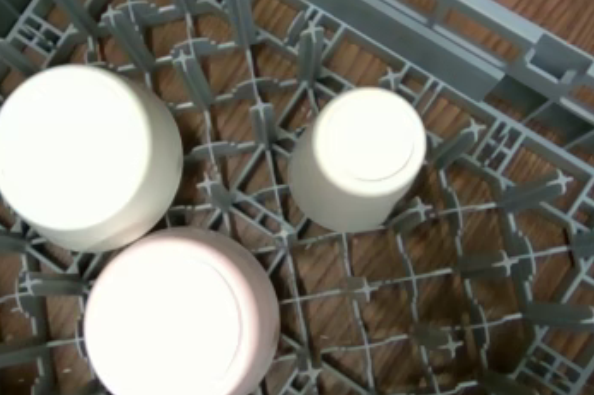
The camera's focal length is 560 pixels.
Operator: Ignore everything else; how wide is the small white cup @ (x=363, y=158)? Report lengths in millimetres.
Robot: 59 millimetres or so.
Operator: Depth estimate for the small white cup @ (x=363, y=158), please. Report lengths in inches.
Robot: About 11.0 inches.
